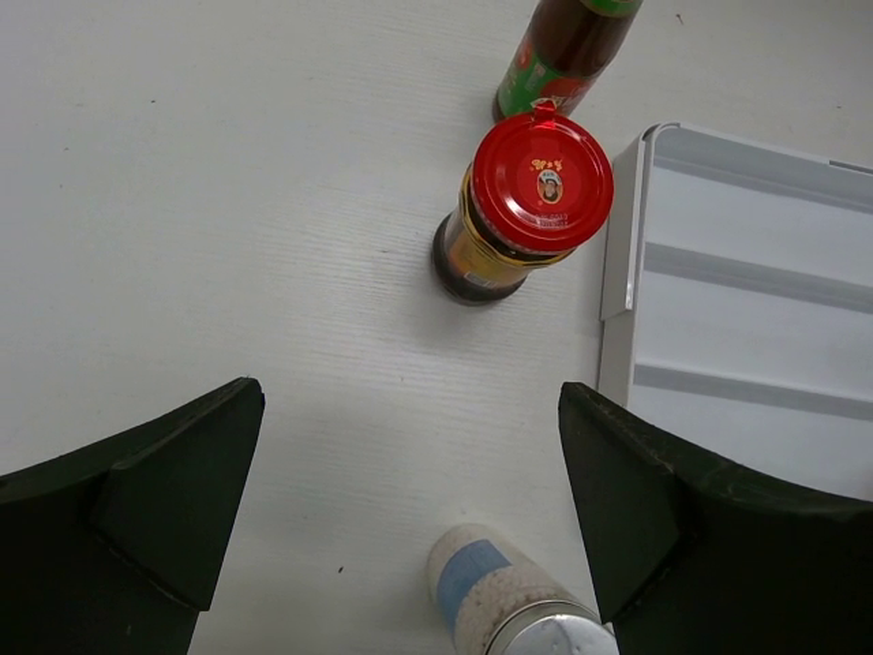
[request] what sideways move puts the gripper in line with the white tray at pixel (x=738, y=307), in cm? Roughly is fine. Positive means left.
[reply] -23
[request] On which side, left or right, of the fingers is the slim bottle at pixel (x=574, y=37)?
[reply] right
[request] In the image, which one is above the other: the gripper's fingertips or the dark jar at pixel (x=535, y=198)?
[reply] the dark jar at pixel (x=535, y=198)
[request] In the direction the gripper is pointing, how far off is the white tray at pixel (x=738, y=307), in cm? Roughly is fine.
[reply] 18
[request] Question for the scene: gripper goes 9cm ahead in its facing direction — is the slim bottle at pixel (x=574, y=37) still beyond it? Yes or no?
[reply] yes
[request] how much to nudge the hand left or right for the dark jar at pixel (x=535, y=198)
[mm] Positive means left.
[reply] -52
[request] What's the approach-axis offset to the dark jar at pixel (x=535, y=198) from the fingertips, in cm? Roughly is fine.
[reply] 11
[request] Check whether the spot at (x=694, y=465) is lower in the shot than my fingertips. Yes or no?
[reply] yes
